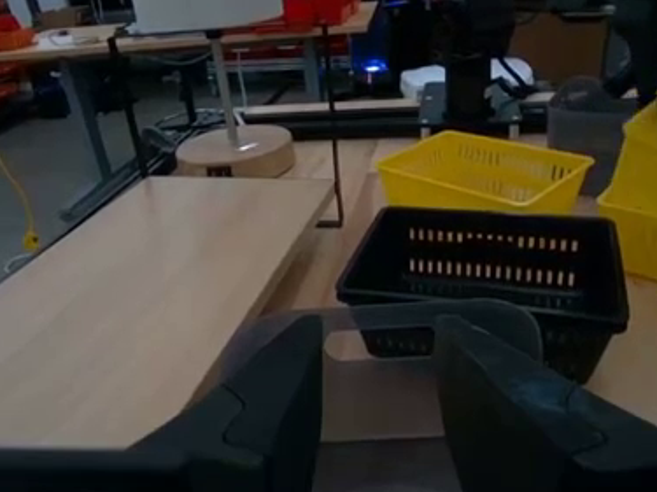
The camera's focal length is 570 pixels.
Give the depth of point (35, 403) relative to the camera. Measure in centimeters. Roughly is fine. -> The depth of point (35, 403) is 29 centimeters.
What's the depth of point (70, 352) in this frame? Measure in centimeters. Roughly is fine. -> Seen from the camera, point (70, 352) lies at a depth of 33 centimeters.
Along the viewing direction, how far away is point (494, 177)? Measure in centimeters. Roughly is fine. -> Point (494, 177) has a depth from the camera of 55 centimeters.
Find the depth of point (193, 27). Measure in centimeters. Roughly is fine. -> In this image, the depth of point (193, 27) is roughly 58 centimeters.
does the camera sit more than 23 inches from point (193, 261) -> No
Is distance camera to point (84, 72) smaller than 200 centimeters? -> No
